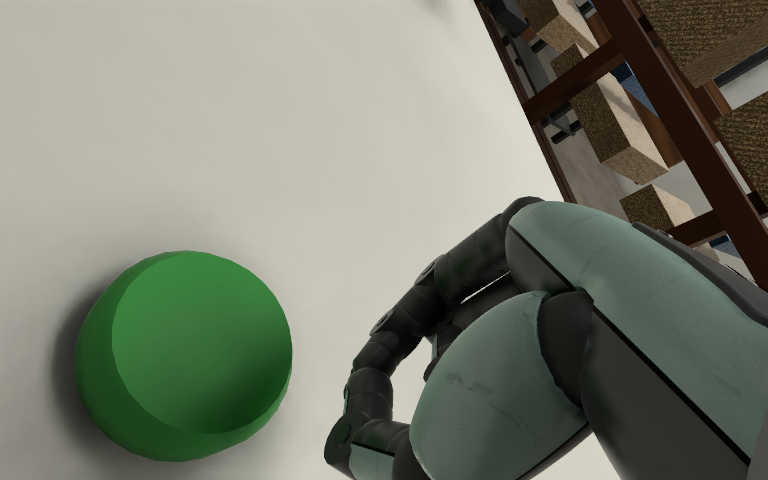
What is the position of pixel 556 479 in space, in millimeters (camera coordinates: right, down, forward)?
(94, 130, 265)

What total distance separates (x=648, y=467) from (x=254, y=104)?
0.225 meters

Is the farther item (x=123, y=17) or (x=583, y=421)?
(x=123, y=17)

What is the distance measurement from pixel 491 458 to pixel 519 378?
0.049 ft

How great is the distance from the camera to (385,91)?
1.098 feet

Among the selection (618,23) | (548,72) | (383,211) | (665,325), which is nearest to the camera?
(665,325)

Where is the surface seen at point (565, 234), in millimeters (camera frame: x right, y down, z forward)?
(34, -1, 91)

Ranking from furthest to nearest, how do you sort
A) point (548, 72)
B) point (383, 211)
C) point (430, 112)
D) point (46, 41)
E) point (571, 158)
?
point (548, 72) → point (571, 158) → point (430, 112) → point (383, 211) → point (46, 41)

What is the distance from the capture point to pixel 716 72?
1107 millimetres

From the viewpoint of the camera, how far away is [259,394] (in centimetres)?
14.9

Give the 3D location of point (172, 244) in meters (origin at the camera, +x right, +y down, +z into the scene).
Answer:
(-0.076, 0.002, 0.175)

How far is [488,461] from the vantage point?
79mm

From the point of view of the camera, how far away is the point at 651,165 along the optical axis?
57.95 inches

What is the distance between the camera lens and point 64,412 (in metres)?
0.131

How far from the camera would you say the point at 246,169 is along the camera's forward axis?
216 millimetres

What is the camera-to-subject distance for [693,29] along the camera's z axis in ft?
3.444

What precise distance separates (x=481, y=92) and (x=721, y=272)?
1.376 ft

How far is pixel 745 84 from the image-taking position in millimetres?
3392

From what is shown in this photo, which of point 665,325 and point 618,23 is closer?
point 665,325

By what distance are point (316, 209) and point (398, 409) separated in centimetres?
9.9

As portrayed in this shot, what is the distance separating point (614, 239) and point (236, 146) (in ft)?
0.578

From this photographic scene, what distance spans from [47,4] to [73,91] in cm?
4.0

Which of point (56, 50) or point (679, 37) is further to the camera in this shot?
point (679, 37)
